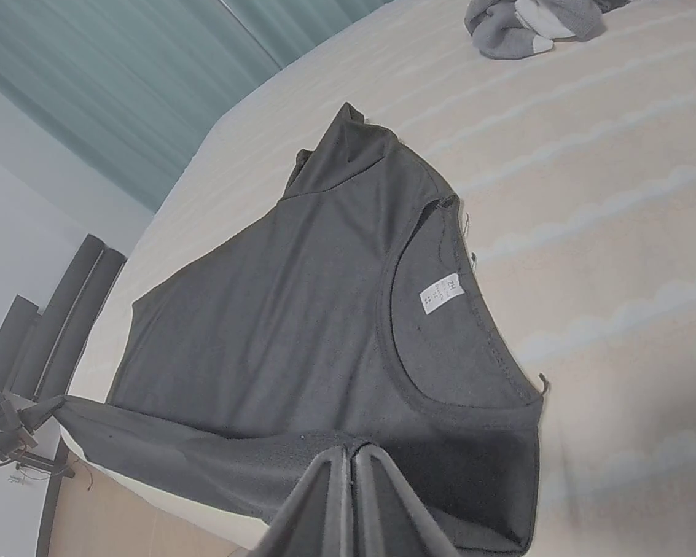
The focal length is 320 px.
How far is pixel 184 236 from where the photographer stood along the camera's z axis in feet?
2.088

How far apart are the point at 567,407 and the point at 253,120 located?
39.91 inches

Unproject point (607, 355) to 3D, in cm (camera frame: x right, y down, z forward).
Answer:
(14.1, 4.1, 14.1)

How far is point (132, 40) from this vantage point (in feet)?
4.169

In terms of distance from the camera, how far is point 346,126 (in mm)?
372

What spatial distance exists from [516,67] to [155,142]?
7.324 feet

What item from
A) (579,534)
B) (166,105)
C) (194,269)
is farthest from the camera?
(166,105)

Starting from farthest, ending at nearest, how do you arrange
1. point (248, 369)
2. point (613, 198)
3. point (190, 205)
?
point (190, 205) → point (248, 369) → point (613, 198)

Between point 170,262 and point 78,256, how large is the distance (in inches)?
76.84

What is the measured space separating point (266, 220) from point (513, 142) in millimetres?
314

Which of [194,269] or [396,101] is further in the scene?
[194,269]

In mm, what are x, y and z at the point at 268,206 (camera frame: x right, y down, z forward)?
(-119, -108, 462)

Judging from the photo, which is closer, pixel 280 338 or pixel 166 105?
pixel 280 338

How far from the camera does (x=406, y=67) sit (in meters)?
0.468

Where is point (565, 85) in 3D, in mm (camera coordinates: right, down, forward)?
(219, -196, 254)

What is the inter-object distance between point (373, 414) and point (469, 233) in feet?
0.495

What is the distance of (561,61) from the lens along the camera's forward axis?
0.274 metres

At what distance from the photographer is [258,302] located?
0.336 m

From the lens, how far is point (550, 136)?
23.6cm

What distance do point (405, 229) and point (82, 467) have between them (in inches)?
90.96

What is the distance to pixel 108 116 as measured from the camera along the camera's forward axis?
64.87 inches

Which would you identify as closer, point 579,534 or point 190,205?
point 579,534

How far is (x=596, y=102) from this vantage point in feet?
0.730
